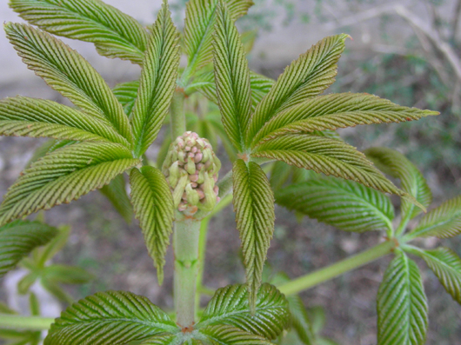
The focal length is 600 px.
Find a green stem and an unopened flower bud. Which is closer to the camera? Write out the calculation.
Green stem: pixel (337, 268), depth ≈ 26.9 cm
Unopened flower bud: pixel (192, 175), depth ≈ 21.4 cm
Compare the depths: 21.4 < 26.9
Closer: unopened flower bud
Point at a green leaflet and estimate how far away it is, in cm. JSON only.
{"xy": [337, 114], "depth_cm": 20.5}
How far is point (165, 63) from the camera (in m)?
0.221
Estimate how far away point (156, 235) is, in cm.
19.0
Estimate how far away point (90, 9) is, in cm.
24.0
